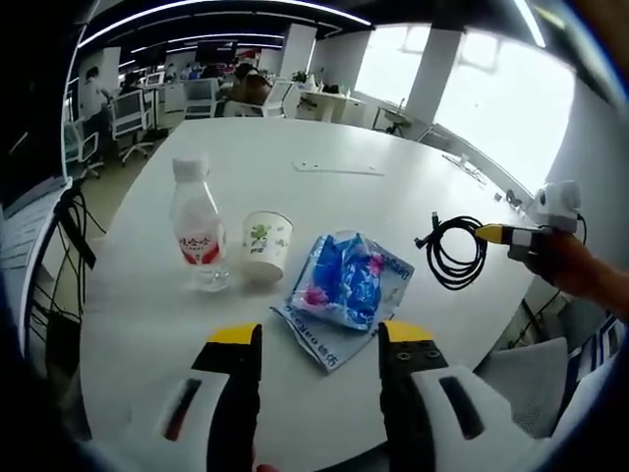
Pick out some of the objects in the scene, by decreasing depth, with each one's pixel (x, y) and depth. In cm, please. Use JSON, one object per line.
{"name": "white office chair", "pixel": [292, 98], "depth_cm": 249.3}
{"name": "white office chair", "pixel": [273, 106], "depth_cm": 205.6}
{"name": "white office chair", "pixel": [200, 94], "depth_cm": 178.8}
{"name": "white paper cup", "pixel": [267, 234], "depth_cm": 25.2}
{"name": "blue plastic package", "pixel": [339, 281], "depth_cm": 24.8}
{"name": "clear plastic bottle", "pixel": [197, 222], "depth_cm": 15.9}

